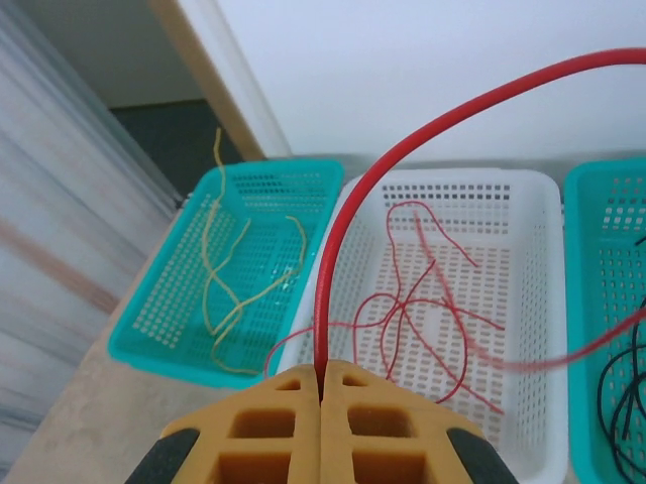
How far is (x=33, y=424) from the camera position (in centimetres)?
67.4

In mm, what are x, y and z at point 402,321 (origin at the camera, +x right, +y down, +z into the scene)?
(106, 106, 517)

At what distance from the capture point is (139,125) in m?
2.956

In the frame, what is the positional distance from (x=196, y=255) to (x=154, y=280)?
8.4cm

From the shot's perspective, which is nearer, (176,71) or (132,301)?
(132,301)

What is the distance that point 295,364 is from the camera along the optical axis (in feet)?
1.414

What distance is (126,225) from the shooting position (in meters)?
0.804

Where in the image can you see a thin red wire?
(325,282)

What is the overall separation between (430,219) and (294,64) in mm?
300

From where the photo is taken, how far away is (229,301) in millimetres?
632

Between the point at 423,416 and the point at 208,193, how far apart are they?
65.7 cm

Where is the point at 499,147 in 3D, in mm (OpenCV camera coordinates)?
(258, -133, 573)

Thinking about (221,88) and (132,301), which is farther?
(221,88)

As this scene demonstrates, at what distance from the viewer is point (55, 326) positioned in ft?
2.279

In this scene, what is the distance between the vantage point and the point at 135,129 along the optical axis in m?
2.927

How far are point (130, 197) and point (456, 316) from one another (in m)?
0.664

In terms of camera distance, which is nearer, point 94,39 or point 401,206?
point 401,206

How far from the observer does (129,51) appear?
8.650 feet
